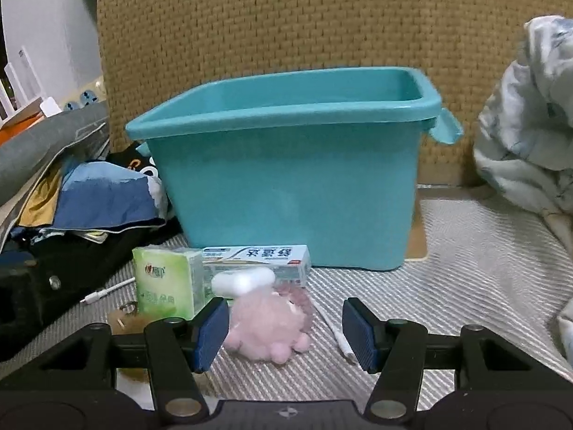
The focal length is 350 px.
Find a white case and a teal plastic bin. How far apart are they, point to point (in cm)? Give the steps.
White case: at (243, 281), depth ≈ 25.3 cm
Teal plastic bin: at (297, 184), depth ≈ 26.9 cm
Difference in the image plane ≈ 8.4 cm
Depth difference = 26.9 - 25.3 = 1.6 cm
Total distance = √(difference in the image plane² + depth difference²) = √(8.4² + 1.6²) = 8.6 cm
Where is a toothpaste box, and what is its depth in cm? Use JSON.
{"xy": [258, 258], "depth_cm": 29.7}
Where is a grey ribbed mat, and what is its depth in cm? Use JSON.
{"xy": [484, 281], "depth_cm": 25.8}
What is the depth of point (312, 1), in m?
0.41
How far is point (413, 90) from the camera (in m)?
0.28
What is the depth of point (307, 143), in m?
0.24
